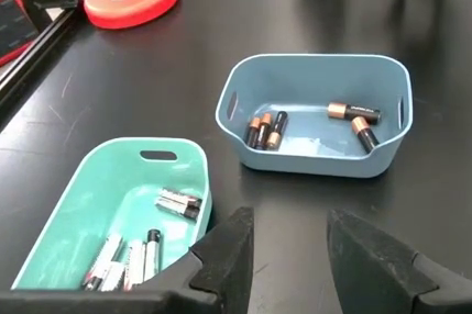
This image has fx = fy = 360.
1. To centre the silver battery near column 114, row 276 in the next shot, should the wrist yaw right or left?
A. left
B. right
A. left
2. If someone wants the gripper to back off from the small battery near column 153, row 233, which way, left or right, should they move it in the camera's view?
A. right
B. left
A. right
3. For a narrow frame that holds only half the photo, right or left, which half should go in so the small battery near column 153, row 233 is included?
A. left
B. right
A. left
